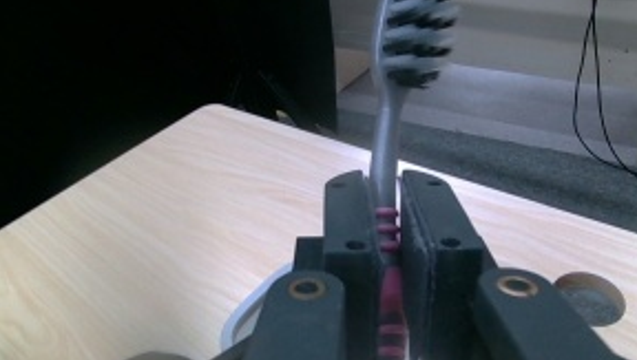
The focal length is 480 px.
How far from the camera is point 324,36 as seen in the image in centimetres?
142.9

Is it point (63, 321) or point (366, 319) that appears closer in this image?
point (366, 319)

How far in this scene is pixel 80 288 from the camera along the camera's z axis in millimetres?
459

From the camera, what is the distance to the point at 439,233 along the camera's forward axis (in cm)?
8.0

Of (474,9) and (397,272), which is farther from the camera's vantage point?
(474,9)

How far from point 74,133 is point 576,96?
1.43 meters

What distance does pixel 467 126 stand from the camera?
1.77 metres

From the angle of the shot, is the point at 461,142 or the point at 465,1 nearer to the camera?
the point at 465,1

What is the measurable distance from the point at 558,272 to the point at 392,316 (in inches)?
12.90

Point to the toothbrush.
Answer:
[385,235]

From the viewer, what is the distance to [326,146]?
0.57 meters

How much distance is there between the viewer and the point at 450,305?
7.7cm

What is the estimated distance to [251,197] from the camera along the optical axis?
519 mm

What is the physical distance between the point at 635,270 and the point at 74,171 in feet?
4.29

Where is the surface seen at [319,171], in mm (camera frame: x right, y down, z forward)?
(2, -10, 534)

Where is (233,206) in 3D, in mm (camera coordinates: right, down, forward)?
(-89, 28, 514)

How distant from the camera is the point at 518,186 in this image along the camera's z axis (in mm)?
1423

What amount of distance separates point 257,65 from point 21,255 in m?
1.25
